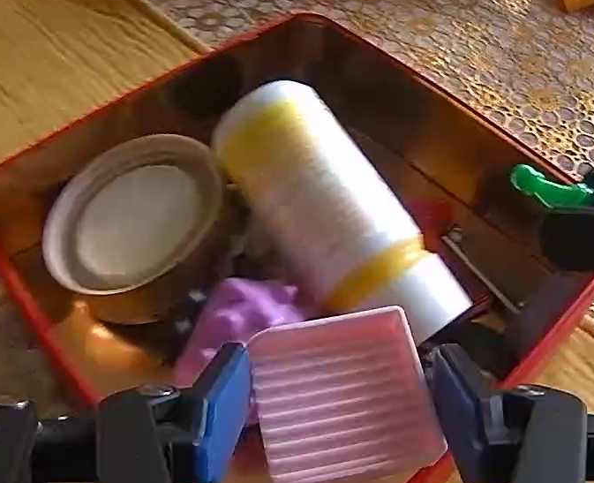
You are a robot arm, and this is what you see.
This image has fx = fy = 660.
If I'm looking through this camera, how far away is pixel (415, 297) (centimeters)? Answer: The camera is 21.3 centimeters from pixel (415, 297).
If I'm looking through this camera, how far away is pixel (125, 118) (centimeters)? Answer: The camera is 26.2 centimeters from pixel (125, 118).
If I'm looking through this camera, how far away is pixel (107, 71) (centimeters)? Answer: The camera is 36.2 centimeters from pixel (107, 71).
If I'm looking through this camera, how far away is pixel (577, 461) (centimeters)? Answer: The camera is 7.6 centimeters from pixel (577, 461).
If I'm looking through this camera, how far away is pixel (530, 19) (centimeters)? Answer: The camera is 41.3 centimeters from pixel (530, 19).
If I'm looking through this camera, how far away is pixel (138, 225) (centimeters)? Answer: The camera is 24.6 centimeters from pixel (138, 225).
